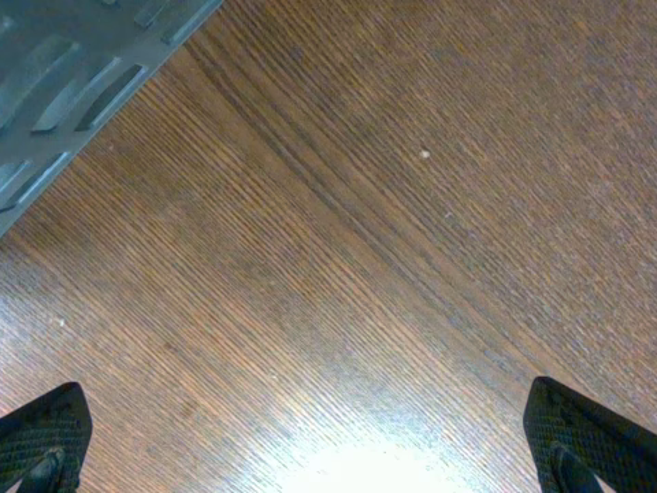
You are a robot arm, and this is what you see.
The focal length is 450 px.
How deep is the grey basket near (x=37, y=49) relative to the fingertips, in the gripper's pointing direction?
That'd be 2.3 centimeters.
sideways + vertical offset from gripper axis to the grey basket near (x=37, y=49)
Move the gripper 5.2 centimeters to the left and 6.9 centimeters up.
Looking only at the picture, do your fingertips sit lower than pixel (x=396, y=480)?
No.
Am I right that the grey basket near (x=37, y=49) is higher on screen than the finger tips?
Yes.
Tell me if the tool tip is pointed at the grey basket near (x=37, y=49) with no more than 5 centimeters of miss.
no
